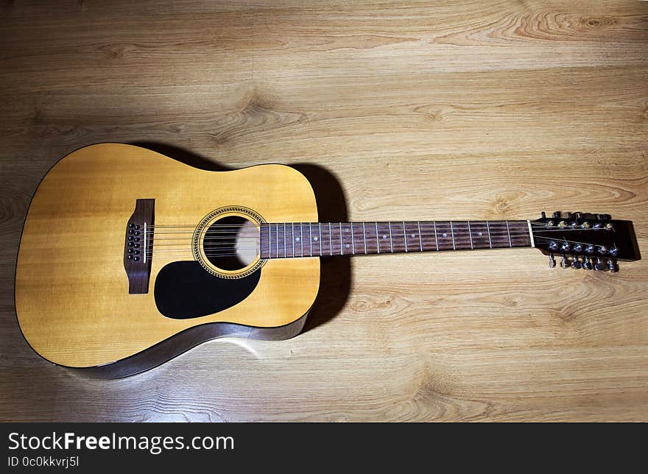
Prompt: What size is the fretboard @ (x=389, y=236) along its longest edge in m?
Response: 0.463

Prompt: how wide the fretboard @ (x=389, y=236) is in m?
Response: 0.050

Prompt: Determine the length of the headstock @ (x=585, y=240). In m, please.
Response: 0.182

